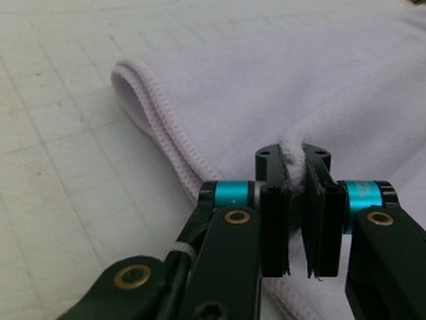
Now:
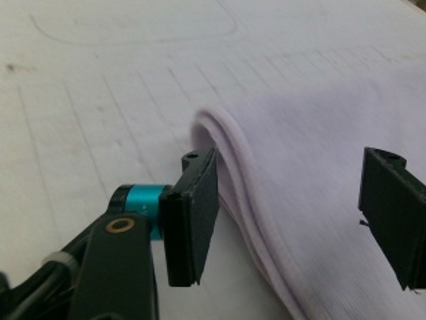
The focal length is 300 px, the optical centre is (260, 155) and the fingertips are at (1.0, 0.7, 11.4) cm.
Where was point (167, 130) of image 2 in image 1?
[108, 92]
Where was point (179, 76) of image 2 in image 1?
[121, 42]
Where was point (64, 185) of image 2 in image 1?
[1, 144]
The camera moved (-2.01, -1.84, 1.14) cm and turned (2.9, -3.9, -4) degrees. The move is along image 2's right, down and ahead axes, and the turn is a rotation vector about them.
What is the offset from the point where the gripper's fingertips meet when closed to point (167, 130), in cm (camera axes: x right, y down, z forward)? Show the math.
Match in image 1: (108, 92)
Lens distortion: small
With the camera's turn undone = (108, 92) rotated by (-2.9, 3.9, 4) degrees = (138, 100)
Shift in y = 100 - 130 = -30 px
Pixels from centre = 100 - 155 = -55 px
Depth = (focal length * move down - pixels from centre * move ahead) / shift = (300 * (-1.84) - (-55) * 1.14) / (-30) = (-552 - (-62.7)) / (-30) = -489.3 / (-30) = 16.3 cm
Right of the camera = (x - centre x) * depth / focal length = (167 - 260) * 16.3 / 300 = -5.1 cm
Down from the camera = (y - centre y) * depth / focal length = (130 - 155) * 16.3 / 300 = -1.4 cm
From the fingertips = (right, down, depth) - fingertips = (-5.1, -1.4, 16.3) - (1.0, 0.7, 11.4) = (-6.1, -2.1, 4.9) cm
Between the fingers? no
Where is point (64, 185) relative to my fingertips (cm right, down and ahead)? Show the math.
Match in image 1: (1, 144)
Lens distortion: small
With the camera's turn undone = (1, 144) rotated by (-2.9, 3.9, 4) degrees = (36, 143)
Shift in y = 143 - 185 = -42 px
Pixels from centre = 143 - 155 = -12 px
Depth = (focal length * move down - pixels from centre * move ahead) / shift = (300 * (-1.84) - (-12) * 1.14) / (-42) = (-552 - (-13.68)) / (-42) = -538.32 / (-42) = 12.8 cm
Right of the camera = (x - centre x) * depth / focal length = (64 - 260) * 12.8 / 300 = -8.4 cm
Down from the camera = (y - centre y) * depth / focal length = (185 - 155) * 12.8 / 300 = 1.3 cm
From the fingertips = (right, down, depth) - fingertips = (-8.4, 1.3, 12.8) - (1.0, 0.7, 11.4) = (-9.4, 0.6, 1.4) cm
Between the fingers? no
